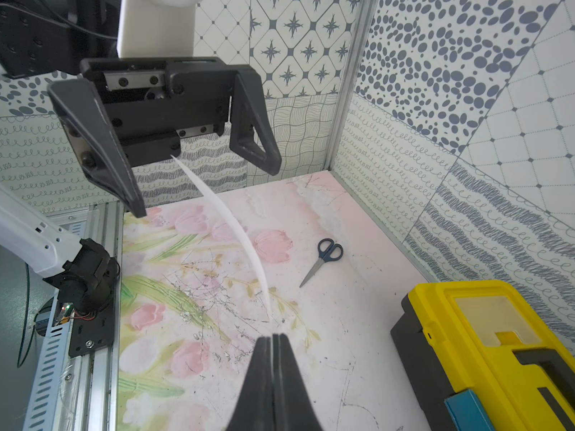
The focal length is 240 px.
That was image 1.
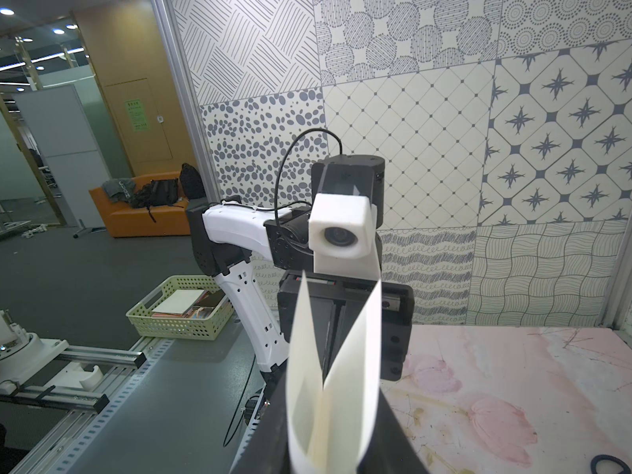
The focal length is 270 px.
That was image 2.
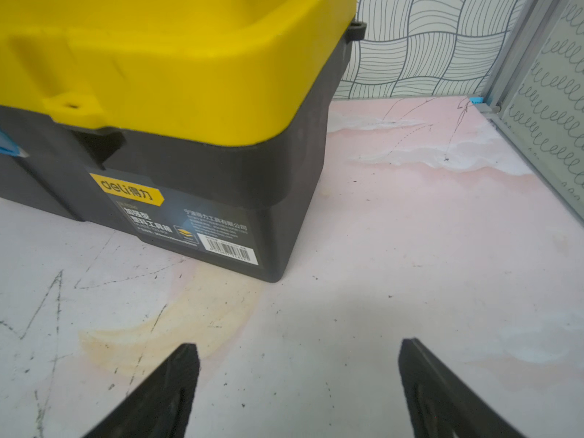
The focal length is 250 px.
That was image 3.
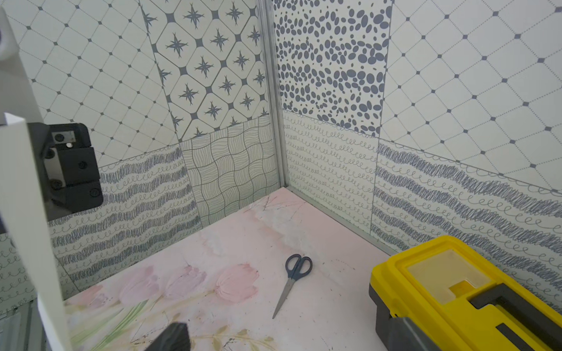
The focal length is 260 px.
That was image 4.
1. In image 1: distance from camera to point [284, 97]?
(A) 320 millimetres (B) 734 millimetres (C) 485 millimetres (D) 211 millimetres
(B)
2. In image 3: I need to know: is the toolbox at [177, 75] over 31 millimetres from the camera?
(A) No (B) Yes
(B)
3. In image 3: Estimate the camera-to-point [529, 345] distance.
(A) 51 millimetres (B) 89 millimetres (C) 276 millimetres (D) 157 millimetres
(D)
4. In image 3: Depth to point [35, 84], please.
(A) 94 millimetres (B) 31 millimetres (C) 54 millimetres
(A)
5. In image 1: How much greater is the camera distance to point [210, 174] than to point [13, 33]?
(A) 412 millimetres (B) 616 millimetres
(B)
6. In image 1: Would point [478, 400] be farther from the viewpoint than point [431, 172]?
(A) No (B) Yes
(A)
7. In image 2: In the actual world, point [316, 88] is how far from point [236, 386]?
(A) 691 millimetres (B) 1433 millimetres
(A)
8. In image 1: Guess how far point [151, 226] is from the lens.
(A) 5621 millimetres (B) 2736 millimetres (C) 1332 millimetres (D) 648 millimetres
(D)
